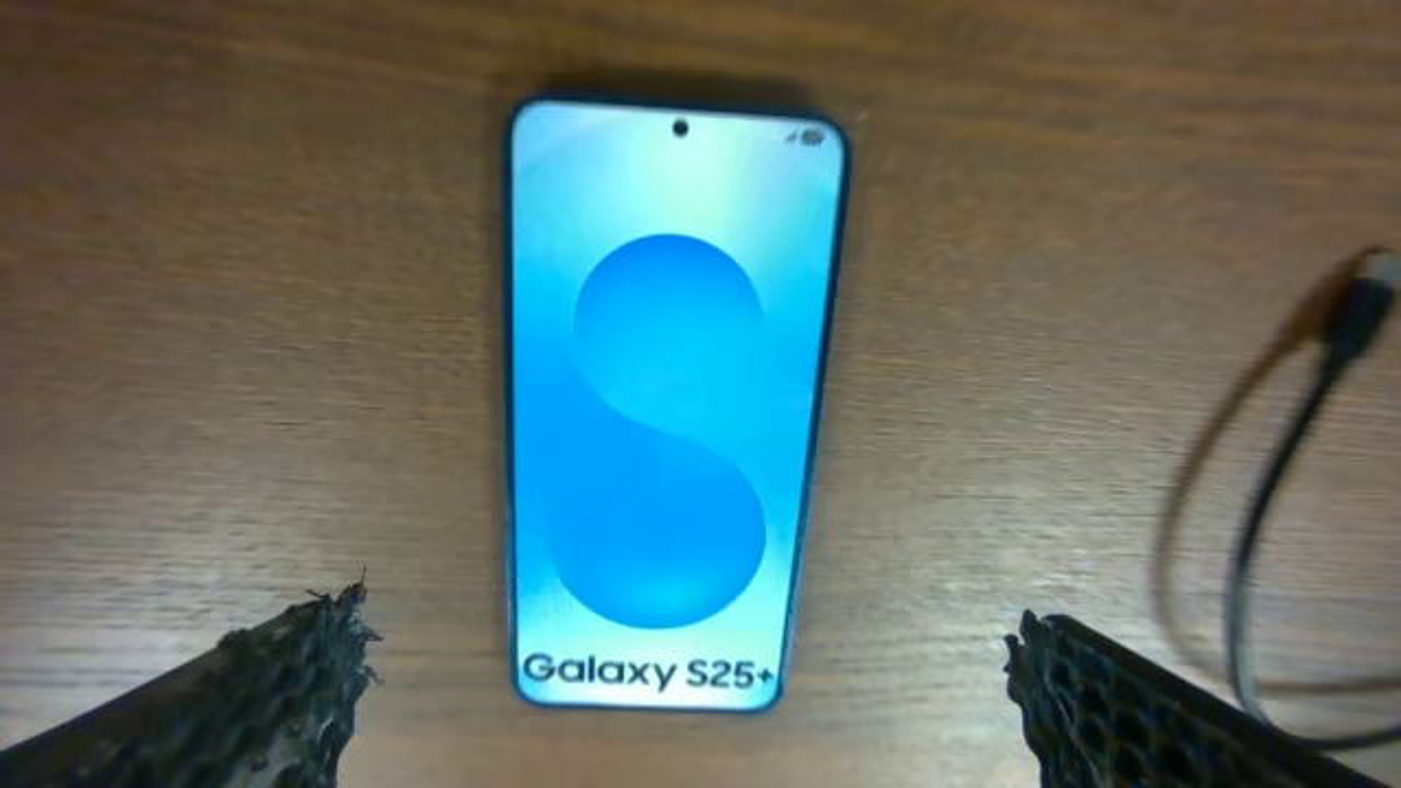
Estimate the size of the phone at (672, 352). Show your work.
Actual size ≈ 15.6 cm
Endpoints: (663, 708), (679, 109)
Apparent size = √((679 - 663)² + (708 - 109)²) = 599 px
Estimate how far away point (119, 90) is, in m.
0.153
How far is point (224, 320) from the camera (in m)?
0.169
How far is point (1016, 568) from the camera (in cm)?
20.2
